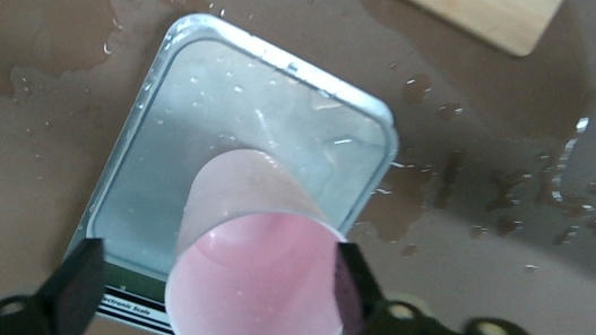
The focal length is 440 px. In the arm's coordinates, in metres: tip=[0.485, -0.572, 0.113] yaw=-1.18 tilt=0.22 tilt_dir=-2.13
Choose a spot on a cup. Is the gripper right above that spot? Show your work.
Cup: at (250, 291)
Going straight down, the gripper lands at: (206, 152)
Offset right in the picture ≈ 0.016 m
Offset up in the picture ≈ -0.042 m
Picture right, in the arm's axes = (cos(yaw), sin(yaw)) = (cos(-1.18), sin(-1.18)) = (0.381, -0.925)
Picture up, in the arm's axes = (-sin(yaw), cos(yaw)) = (0.925, 0.381)
Move = offset right × picture right + offset up × picture up = 0.016 × (0.381, -0.925) + (-0.042) × (0.925, 0.381) = (-0.033, -0.031) m
Goal = tip + move = (0.485, -0.572) + (-0.033, -0.031) = (0.452, -0.603) m
Length of the move = √((-0.033)² + (-0.031)²) = 0.045 m
Lined up (within 0.02 m)? 0.045 ≥ 0.02, so no
